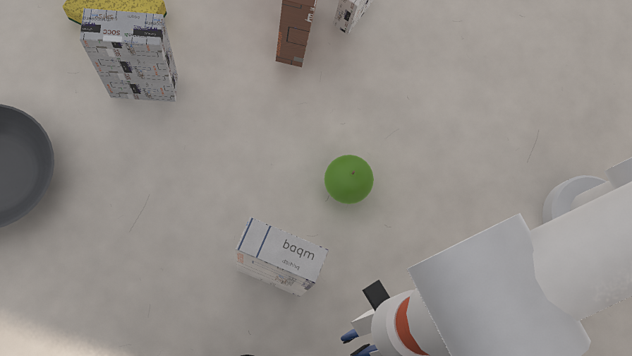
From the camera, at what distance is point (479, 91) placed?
916 millimetres

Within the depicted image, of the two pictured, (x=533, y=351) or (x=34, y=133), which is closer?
(x=533, y=351)

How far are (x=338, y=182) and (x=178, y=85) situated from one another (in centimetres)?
26.1

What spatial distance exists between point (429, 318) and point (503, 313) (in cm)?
7.2

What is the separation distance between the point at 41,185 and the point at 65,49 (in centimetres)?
19.5

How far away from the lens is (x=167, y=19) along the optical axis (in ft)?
2.921

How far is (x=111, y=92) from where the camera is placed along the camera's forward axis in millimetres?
833

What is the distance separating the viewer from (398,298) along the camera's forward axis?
0.531 meters

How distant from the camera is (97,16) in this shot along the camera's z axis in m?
0.698

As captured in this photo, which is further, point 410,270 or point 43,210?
point 43,210

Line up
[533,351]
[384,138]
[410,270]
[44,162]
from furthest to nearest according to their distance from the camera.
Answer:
[384,138], [44,162], [410,270], [533,351]

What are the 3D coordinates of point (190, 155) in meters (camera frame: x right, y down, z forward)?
(-0.166, -0.030, 0.845)

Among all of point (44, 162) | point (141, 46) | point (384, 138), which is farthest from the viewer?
point (384, 138)

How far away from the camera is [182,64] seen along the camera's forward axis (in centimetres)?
87.6

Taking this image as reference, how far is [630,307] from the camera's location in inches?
33.81

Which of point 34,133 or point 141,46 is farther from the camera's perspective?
point 34,133

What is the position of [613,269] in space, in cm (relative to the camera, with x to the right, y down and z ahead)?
(18.1, 5.6, 38.7)

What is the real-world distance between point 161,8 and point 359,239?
0.411 m

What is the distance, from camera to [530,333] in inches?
14.97

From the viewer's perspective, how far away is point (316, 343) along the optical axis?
80.2 cm

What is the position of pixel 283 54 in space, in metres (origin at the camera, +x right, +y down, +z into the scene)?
(-0.045, -0.168, 0.867)

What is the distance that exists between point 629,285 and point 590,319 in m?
0.504

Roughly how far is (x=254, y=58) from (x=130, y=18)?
8.80 inches
